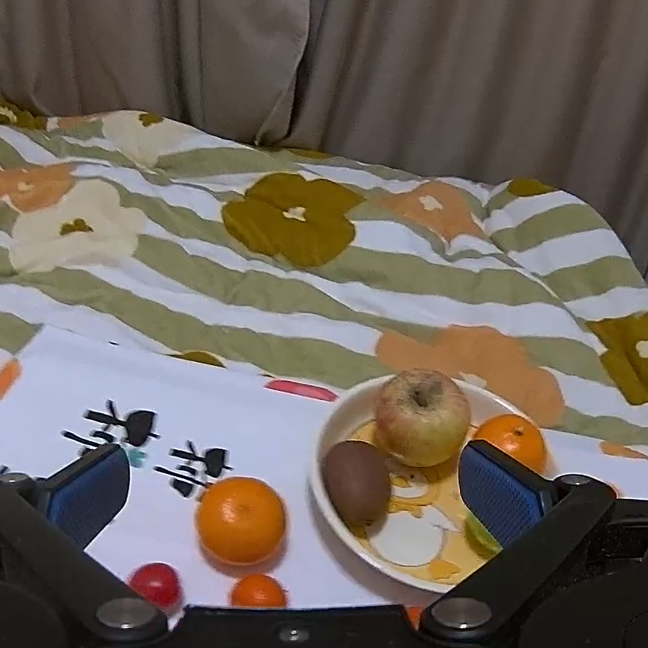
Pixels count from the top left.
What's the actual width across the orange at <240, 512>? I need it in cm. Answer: 5.6
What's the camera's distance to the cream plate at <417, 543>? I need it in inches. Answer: 14.5
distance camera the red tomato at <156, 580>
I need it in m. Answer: 0.304
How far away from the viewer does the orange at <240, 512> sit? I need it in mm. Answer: 332
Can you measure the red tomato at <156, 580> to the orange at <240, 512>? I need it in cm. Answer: 6.7
